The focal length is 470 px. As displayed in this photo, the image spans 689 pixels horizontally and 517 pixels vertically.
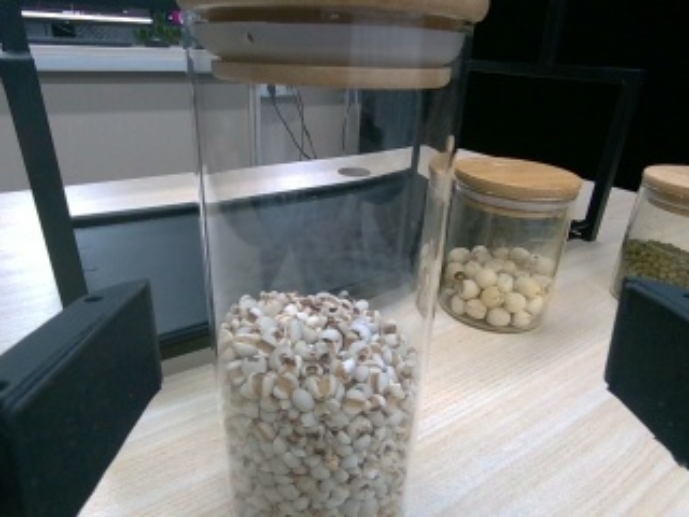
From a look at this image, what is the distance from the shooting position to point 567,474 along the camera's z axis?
0.683 ft

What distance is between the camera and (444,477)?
20.4cm

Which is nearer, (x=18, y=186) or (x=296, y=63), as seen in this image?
(x=296, y=63)

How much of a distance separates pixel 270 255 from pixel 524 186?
0.218 metres

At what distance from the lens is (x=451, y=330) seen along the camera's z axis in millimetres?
316

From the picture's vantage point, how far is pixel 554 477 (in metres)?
0.207

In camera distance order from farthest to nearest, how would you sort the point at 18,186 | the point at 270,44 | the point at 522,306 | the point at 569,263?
1. the point at 18,186
2. the point at 569,263
3. the point at 522,306
4. the point at 270,44

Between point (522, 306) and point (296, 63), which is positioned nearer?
point (296, 63)

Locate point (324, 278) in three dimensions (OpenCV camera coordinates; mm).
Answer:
(-5, 5, 117)

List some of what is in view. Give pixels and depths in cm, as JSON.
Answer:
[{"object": "tall barley jar", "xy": [319, 324], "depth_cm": 12.1}]

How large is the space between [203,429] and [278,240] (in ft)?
0.486

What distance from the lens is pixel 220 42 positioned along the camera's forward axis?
102 millimetres

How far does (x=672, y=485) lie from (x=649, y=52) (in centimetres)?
81.1

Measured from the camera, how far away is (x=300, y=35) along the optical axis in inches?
3.75

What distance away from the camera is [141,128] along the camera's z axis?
168.8cm

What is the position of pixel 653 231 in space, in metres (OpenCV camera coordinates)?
(0.220, -0.019, 0.331)

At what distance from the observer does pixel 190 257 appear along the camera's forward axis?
367 millimetres

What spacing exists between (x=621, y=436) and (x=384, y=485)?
0.503ft
